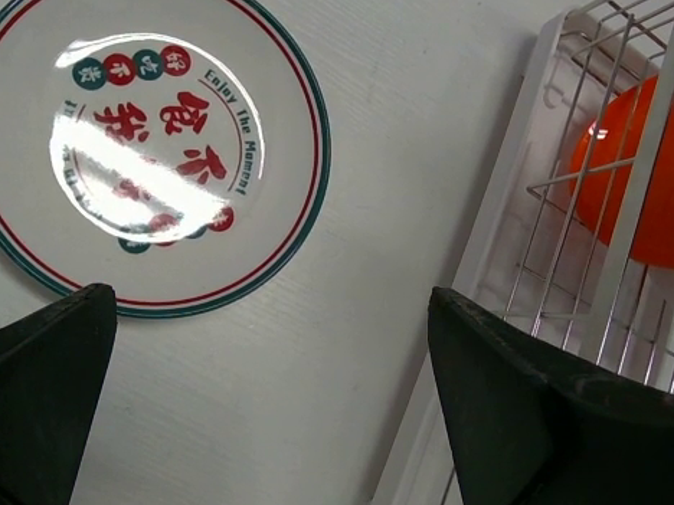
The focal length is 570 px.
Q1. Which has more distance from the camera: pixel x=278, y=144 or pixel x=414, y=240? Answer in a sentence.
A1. I'd go with pixel x=414, y=240.

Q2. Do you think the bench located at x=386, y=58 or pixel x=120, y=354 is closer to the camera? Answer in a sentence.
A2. The nearer one is pixel x=120, y=354.

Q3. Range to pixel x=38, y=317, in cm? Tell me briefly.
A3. Approximately 11.1 centimetres.

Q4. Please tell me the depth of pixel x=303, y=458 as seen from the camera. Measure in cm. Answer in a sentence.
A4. Its depth is about 35.1 centimetres.

